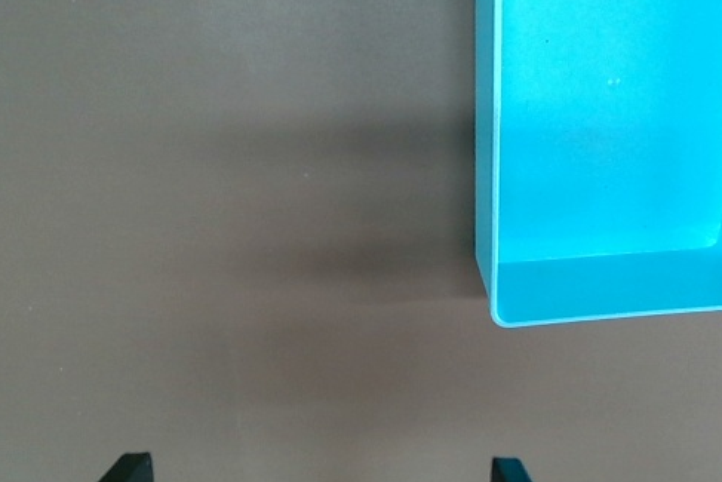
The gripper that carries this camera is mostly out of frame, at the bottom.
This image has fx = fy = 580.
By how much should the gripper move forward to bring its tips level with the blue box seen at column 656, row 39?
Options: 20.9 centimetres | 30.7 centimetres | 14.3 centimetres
30.7 centimetres

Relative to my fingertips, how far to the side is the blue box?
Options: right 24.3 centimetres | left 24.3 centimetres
right 24.3 centimetres

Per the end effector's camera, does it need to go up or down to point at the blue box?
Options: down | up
up

